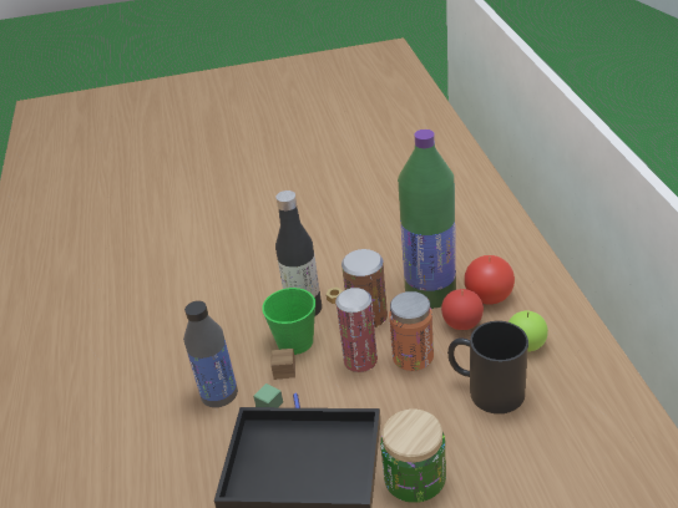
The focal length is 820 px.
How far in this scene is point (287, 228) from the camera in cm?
128.3

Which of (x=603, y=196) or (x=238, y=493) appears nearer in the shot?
(x=238, y=493)

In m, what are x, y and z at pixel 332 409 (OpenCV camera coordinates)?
(-0.010, 0.224, 1.190)

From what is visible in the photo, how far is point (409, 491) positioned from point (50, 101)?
4.931 feet

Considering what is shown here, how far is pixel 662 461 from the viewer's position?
1084mm

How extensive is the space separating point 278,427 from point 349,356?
150 mm

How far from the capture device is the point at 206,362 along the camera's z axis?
1.190 metres

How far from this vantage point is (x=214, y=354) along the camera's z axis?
46.72 inches

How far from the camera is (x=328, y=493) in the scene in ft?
3.616

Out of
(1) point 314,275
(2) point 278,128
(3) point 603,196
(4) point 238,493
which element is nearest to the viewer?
(4) point 238,493

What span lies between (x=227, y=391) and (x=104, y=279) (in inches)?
16.39

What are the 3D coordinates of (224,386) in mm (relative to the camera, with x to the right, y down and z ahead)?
(-168, 196, 1230)

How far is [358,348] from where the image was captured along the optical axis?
4.055 feet

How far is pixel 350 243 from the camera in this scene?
153.6 cm

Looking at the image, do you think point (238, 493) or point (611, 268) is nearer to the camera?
point (238, 493)

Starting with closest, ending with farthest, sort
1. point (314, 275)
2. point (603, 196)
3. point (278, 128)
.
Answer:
point (314, 275), point (603, 196), point (278, 128)

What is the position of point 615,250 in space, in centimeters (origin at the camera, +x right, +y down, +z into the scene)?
(51.5, -0.6, 149.9)

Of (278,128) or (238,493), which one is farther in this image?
(278,128)

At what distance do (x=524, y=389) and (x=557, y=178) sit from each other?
0.663 m

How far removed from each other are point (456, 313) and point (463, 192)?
41.4 centimetres

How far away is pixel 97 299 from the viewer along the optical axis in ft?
4.854

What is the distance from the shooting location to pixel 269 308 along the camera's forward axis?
1.316 meters

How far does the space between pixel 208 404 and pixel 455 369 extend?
1.223 ft
